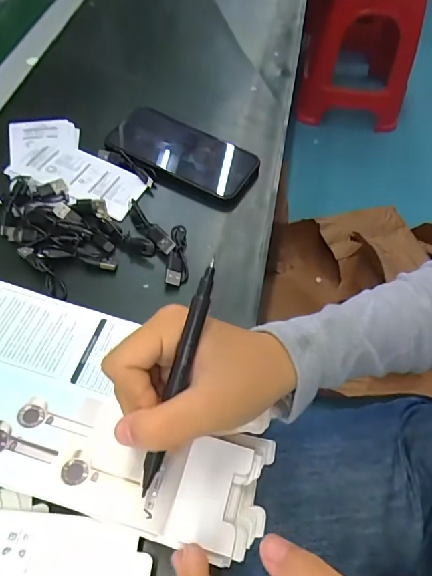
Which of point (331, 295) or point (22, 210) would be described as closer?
point (22, 210)

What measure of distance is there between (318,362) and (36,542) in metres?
0.19

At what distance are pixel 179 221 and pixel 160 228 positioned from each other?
0.03 meters

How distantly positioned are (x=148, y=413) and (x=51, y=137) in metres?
0.35

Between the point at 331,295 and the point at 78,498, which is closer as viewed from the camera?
the point at 78,498

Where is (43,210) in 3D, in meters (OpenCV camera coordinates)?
(-0.152, -0.068, 0.386)

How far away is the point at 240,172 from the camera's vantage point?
17.13 inches

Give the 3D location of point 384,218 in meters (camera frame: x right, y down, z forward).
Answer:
(0.466, -0.193, 1.211)

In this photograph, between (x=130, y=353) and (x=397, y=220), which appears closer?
(x=130, y=353)

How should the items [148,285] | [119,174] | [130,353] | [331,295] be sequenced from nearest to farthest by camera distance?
[130,353] < [148,285] < [119,174] < [331,295]

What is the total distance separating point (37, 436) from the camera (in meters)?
0.25

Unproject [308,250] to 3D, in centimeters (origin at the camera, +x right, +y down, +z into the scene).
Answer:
(26.2, -10.7, 124.0)

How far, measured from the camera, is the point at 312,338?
0.26 meters

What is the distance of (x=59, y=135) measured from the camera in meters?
0.45

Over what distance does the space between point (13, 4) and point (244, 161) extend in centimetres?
50.2

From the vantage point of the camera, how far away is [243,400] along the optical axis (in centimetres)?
22.6

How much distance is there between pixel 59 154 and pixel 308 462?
371 mm

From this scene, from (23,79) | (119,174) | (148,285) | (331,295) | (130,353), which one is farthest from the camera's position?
(331,295)

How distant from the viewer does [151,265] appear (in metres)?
0.37

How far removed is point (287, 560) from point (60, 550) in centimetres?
12.8

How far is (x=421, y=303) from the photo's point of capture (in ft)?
1.02

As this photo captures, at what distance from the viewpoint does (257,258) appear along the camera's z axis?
39.1 cm

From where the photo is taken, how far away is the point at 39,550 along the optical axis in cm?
23.9
